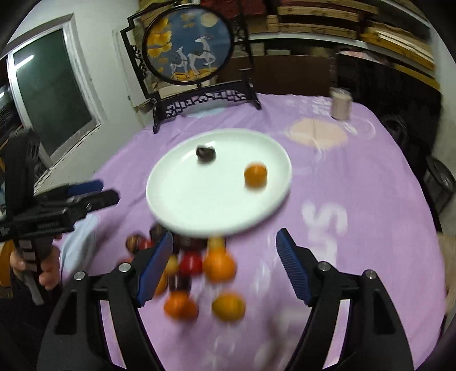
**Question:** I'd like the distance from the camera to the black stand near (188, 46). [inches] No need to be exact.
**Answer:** 17 in

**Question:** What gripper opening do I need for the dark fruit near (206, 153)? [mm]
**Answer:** 40 mm

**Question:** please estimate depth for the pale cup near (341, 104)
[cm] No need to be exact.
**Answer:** 38 cm

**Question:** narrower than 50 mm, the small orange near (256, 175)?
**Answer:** yes

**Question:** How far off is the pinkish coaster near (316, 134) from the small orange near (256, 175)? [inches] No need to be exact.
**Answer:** 9 in

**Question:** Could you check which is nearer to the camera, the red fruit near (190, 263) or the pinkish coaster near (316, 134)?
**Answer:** the red fruit

